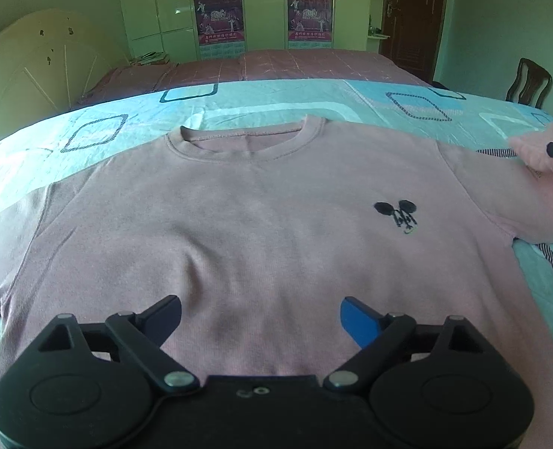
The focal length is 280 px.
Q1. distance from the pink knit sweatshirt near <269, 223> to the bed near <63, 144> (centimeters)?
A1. 39.5 cm

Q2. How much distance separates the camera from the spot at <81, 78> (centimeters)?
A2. 113.7 cm

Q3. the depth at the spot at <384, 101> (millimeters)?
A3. 434 mm

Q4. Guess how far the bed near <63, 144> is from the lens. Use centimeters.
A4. 35.5 cm

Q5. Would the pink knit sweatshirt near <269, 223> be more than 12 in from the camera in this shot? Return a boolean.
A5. false

